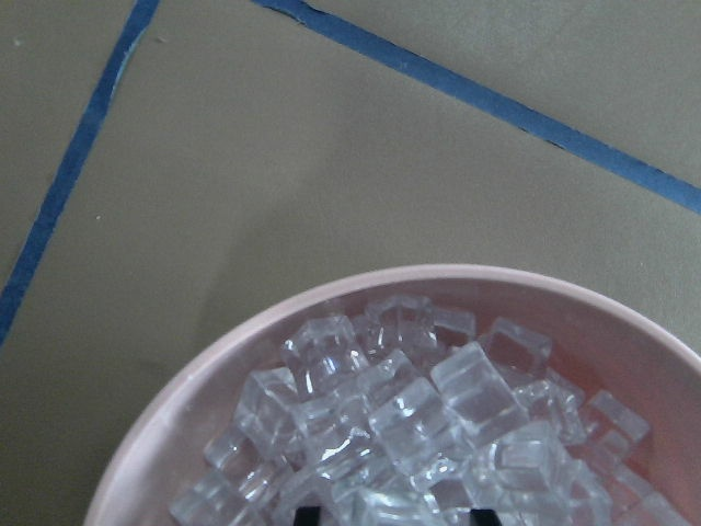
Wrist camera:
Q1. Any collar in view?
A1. No

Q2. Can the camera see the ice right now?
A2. Yes

